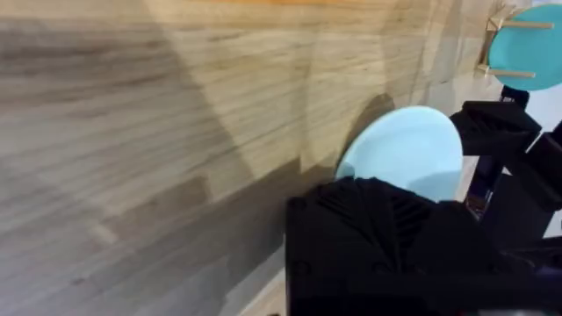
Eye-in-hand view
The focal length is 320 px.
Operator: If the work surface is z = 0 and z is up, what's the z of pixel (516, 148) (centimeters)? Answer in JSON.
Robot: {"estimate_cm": 8.4}
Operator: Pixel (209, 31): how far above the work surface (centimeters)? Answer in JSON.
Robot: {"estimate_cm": 0.0}
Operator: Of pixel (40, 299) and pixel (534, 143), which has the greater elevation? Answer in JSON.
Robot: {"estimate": "pixel (534, 143)"}
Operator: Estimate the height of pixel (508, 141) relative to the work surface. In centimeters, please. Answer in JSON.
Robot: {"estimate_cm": 7.7}
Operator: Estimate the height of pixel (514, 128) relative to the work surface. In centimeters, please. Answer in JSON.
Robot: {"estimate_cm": 7.7}
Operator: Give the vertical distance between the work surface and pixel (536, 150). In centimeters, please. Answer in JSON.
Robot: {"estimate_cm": 9.8}
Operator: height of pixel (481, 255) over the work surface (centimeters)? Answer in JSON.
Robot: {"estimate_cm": 8.6}
